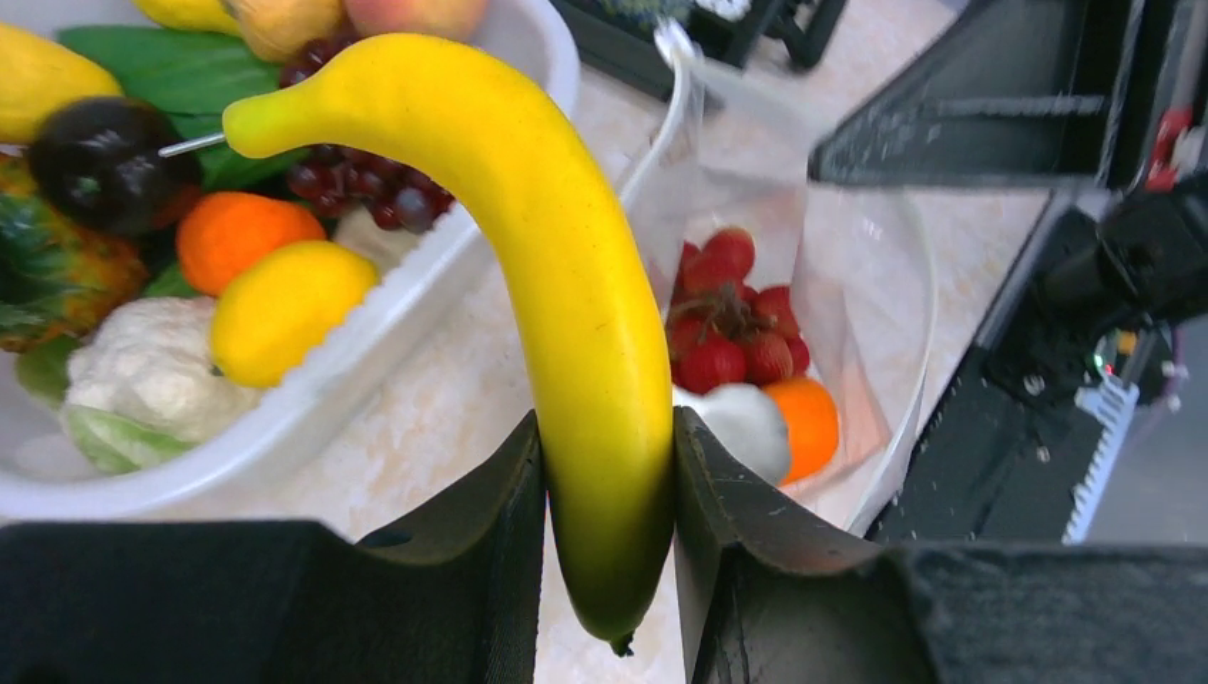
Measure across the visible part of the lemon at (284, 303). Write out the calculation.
True size ~ 7.7 cm
Opposite edges: (219, 369), (341, 247)
Apparent size = sqrt((341 - 219)**2 + (369 - 247)**2) = 173 px
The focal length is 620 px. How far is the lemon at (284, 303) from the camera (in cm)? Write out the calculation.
Depth = focal length * true size / apparent size = 620 * 7.7 / 173 = 27.6 cm
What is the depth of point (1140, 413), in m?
0.48
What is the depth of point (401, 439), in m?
0.39
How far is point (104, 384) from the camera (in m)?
0.28
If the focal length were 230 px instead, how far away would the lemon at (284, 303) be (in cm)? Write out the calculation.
Depth = focal length * true size / apparent size = 230 * 7.7 / 173 = 10.2 cm
